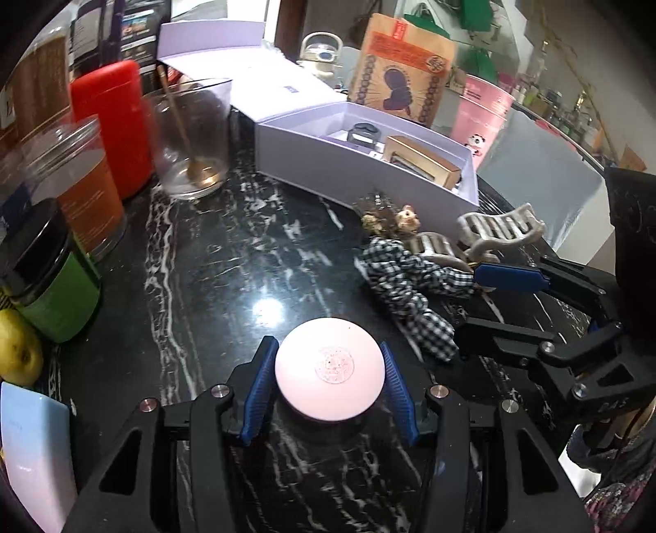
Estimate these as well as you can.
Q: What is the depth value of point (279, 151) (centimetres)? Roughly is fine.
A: Around 22 centimetres.
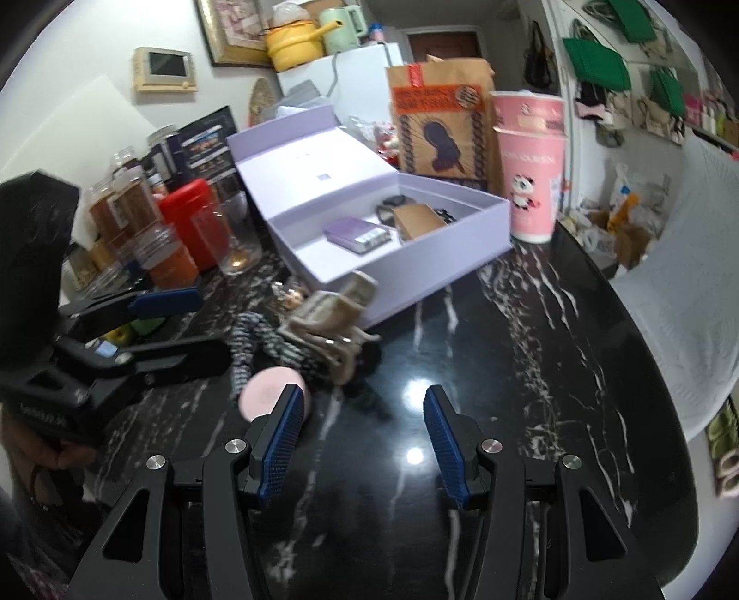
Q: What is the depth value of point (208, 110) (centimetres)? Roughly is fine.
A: Around 61 centimetres.
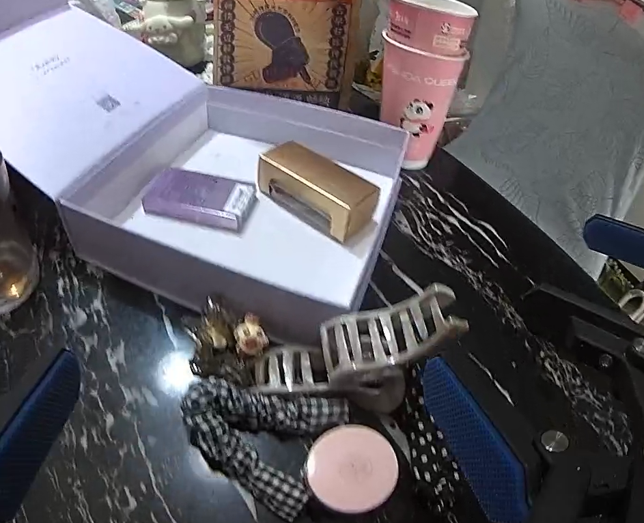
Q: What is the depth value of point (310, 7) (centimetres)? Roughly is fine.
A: Around 37 centimetres.
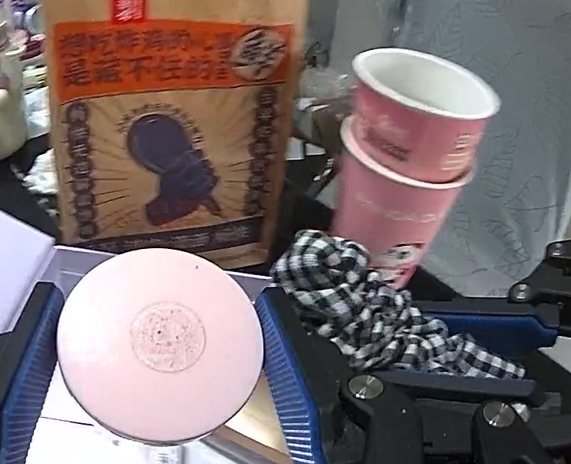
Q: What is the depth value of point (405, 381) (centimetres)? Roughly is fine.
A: Around 12 centimetres.
